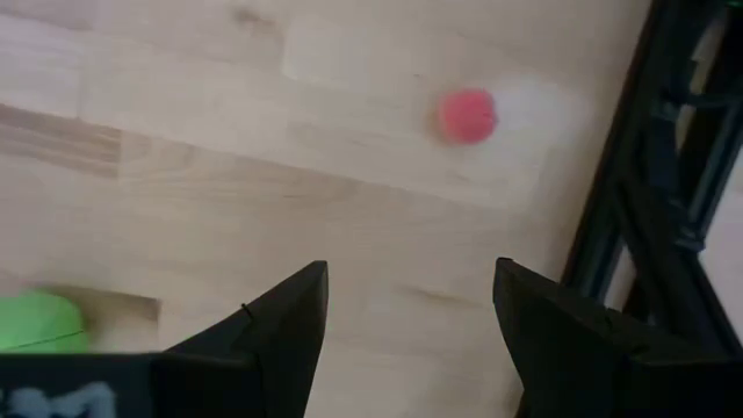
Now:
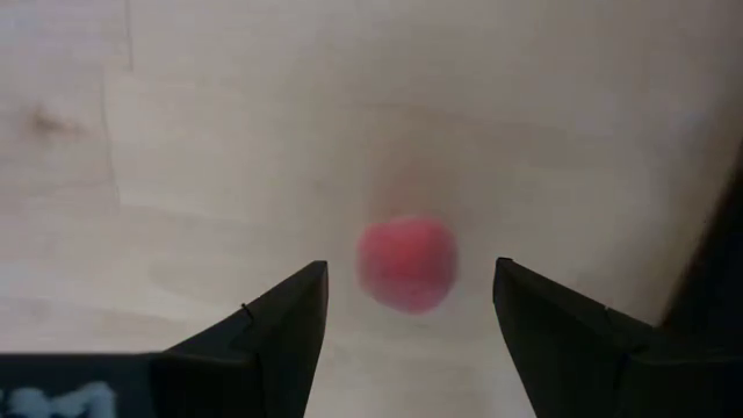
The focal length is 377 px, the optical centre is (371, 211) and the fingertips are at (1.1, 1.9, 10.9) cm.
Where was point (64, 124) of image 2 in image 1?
[260, 18]
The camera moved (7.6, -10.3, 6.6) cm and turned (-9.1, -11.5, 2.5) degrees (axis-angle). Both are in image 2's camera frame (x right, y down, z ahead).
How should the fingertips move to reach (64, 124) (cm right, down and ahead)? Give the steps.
Same point in image 1: (260, 18)
Lens distortion: small
With the camera's turn undone = (260, 18) rotated by (9.1, 11.5, -2.5) degrees = (322, -51)
Parallax in x = 322 - 64 = 258 px
Pixels from centre = 322 - 371 = -49 px
Depth = (focal length · move right - pixels from centre · move ahead) / parallax = (377 · 7.6 - (-49) · 6.6) / 258 = (2865.2 - (-323.4)) / 258 = 3188.6 / 258 = 12.4 cm
Right of the camera ≈ -10.3 cm
Down from the camera ≈ -2.9 cm
From the fingertips = (right, down, depth) - fingertips = (-10.3, -2.9, 12.4) - (1.1, 1.9, 10.9) = (-11.4, -4.8, 1.5) cm
Between the fingers? no
